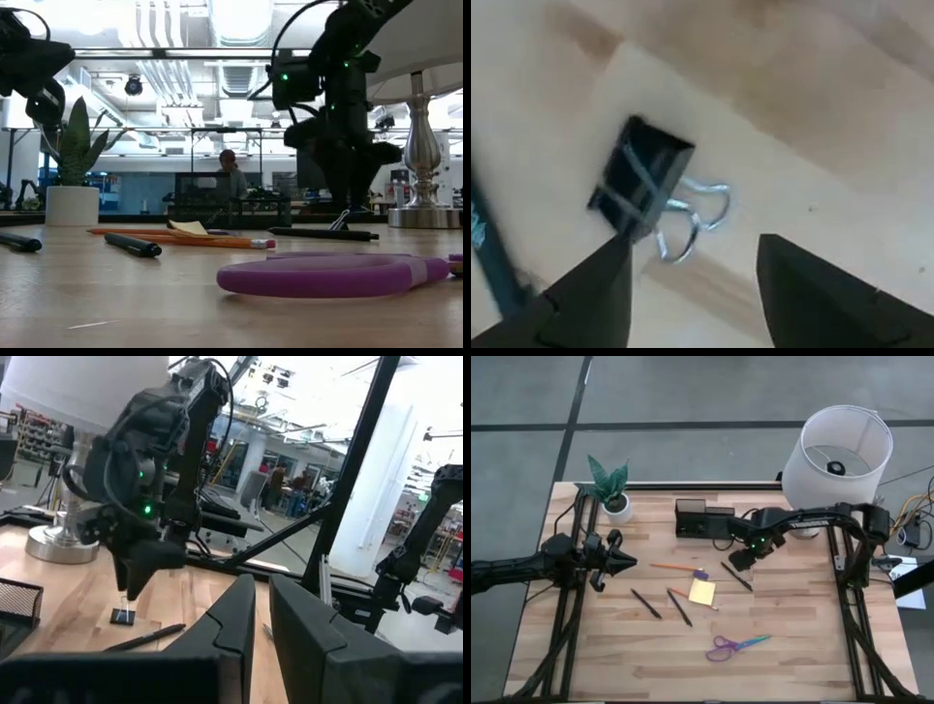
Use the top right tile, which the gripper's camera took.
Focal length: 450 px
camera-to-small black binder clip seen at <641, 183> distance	0.13 meters
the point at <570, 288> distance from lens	0.07 meters
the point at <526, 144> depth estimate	0.13 meters
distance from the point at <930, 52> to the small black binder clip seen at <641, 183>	0.08 meters
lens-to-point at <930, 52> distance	0.12 meters
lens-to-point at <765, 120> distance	0.13 meters
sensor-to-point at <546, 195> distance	0.14 meters
